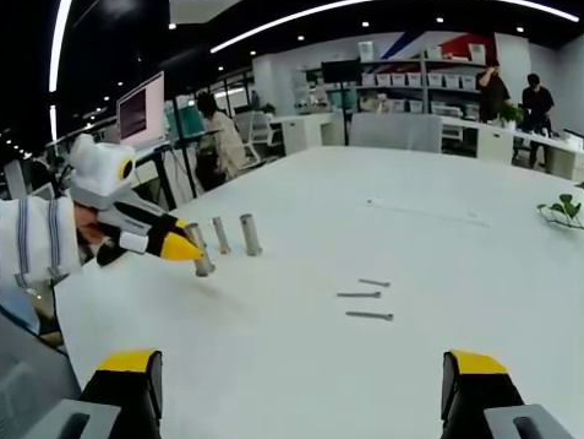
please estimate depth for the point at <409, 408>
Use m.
0.151

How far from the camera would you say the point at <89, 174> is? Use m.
0.212

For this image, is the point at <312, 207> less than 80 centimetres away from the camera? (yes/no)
yes

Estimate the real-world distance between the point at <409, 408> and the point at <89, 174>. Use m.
0.377

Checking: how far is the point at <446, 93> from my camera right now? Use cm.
381.4

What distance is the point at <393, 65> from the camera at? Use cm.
423.9

